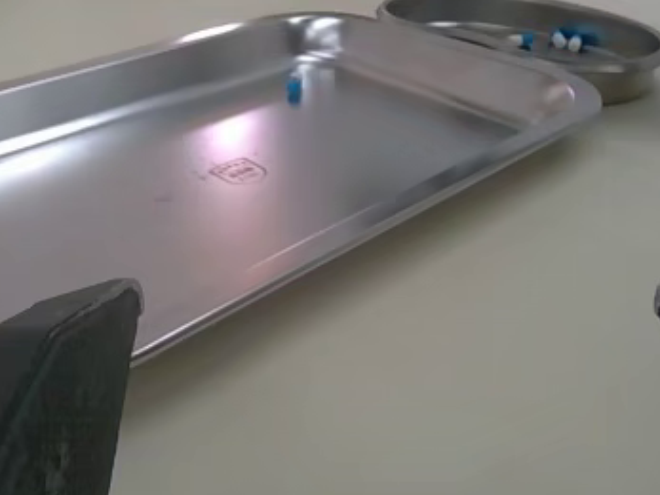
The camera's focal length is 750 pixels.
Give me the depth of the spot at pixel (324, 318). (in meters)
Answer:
The depth is 0.238 meters.
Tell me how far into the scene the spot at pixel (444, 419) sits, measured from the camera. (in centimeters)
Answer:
20.3 centimeters.
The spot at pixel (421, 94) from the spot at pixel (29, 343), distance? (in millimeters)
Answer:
Just about 352 millimeters.
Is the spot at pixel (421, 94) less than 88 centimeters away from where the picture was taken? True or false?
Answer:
true
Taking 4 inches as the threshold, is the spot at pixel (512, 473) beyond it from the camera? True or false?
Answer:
true
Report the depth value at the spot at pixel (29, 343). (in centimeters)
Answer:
7.4 centimeters or so.
